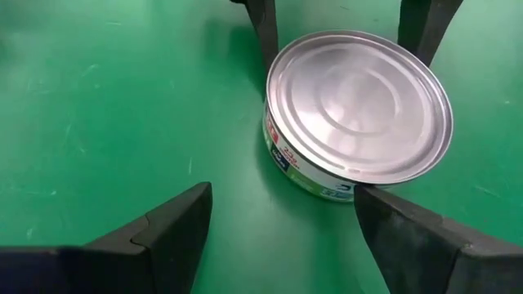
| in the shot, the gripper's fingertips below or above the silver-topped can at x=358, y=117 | below |
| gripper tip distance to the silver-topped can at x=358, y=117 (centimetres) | 4.5 |
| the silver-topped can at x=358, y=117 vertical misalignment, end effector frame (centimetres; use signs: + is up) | 3.0 |
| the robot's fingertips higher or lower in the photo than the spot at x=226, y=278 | higher |
